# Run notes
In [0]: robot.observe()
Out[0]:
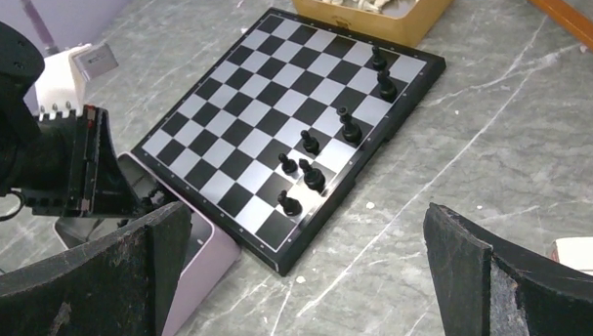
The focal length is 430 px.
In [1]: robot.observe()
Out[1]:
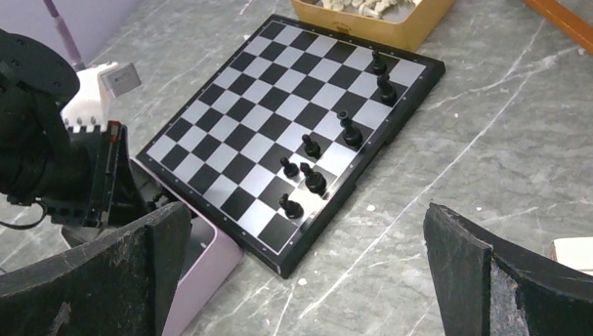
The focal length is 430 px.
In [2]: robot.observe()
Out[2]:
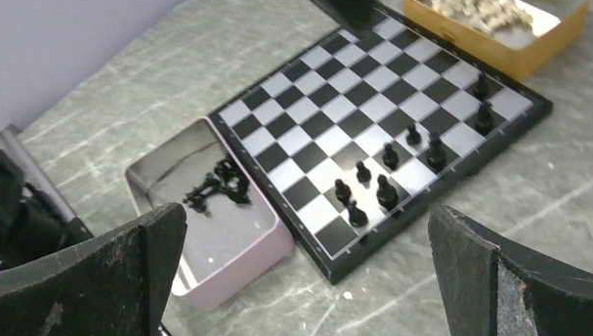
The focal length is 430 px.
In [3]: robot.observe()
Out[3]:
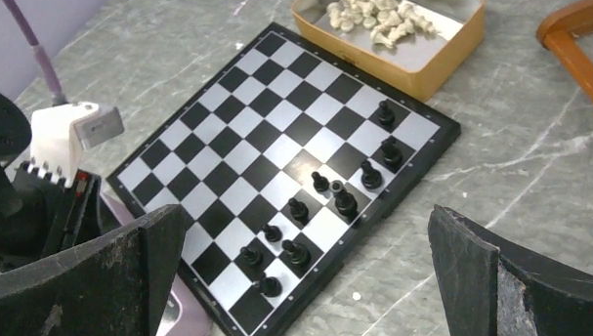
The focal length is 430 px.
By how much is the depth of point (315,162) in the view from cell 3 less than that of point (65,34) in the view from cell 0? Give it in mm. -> 343
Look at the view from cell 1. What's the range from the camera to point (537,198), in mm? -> 348
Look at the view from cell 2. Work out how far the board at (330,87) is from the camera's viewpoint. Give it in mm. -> 508
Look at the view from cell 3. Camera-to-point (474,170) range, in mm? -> 378
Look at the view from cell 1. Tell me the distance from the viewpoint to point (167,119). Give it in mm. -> 604
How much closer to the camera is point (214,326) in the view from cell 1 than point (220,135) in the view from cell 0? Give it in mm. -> 101
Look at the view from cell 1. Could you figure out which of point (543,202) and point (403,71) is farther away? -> point (403,71)
